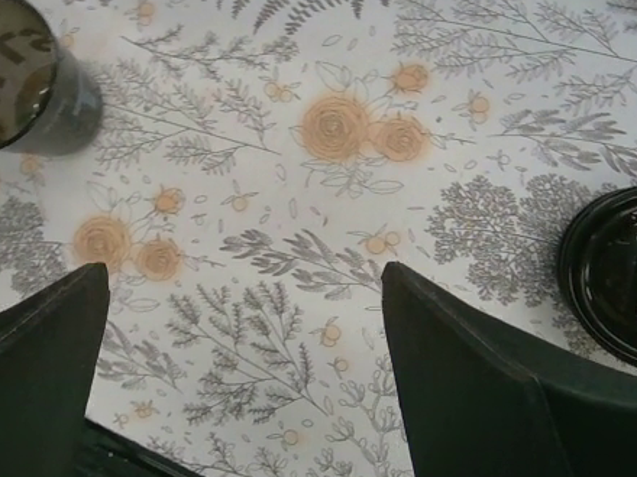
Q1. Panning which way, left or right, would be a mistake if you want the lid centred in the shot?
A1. left

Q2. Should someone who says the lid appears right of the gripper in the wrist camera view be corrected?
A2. no

